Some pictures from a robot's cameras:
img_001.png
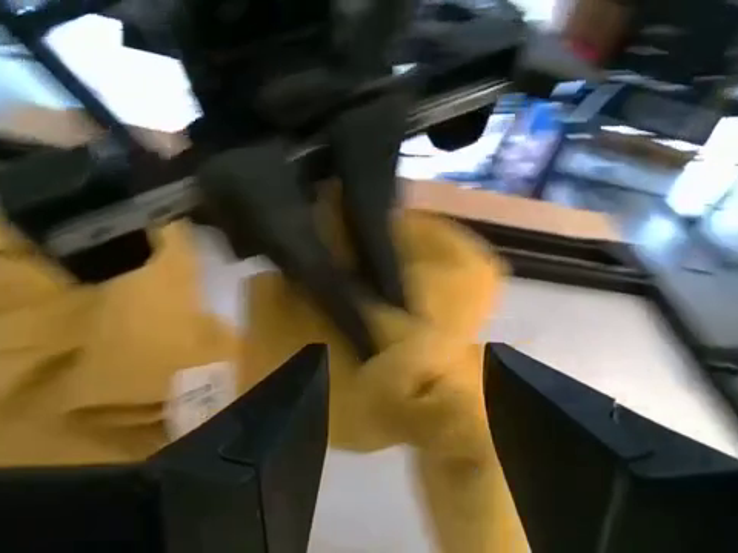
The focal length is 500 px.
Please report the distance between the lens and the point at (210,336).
31.8 cm

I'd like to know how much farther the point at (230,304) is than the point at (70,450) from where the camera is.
13.6 cm

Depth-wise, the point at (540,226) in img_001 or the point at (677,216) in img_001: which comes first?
The point at (540,226) in img_001

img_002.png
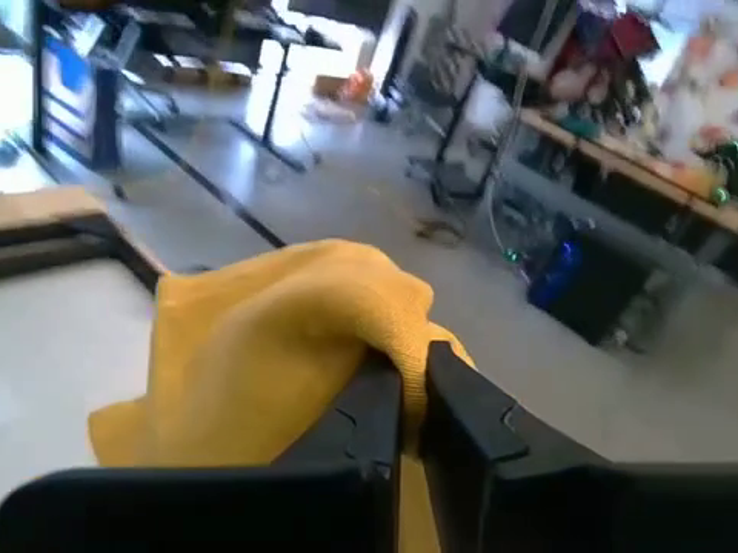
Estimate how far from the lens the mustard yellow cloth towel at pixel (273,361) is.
10.9 cm

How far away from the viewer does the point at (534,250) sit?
326.5 cm

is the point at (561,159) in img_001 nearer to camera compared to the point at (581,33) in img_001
No

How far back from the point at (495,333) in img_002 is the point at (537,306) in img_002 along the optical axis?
40.9 cm

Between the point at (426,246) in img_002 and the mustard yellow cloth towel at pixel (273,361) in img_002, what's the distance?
301.9 cm

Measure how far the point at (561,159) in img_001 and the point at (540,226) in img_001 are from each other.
221.5 cm

